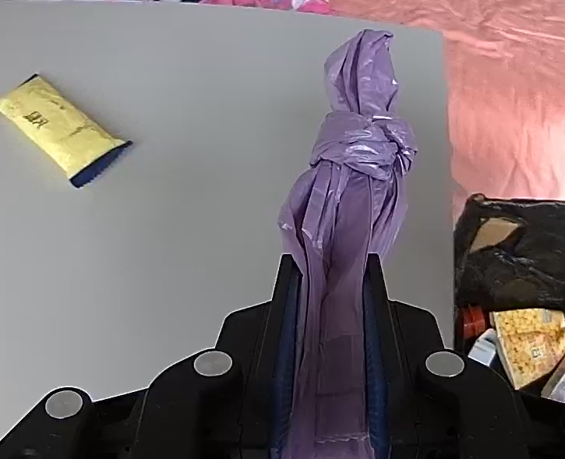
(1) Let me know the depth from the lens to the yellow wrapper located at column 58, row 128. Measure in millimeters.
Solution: 288 millimeters
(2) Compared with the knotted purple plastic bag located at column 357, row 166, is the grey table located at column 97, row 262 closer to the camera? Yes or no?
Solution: No
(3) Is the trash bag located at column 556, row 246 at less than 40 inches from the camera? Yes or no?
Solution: Yes
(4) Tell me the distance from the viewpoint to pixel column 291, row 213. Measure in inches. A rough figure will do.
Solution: 5 inches
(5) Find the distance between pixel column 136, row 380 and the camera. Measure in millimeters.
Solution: 212 millimeters
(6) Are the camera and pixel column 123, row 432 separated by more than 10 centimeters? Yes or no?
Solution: No
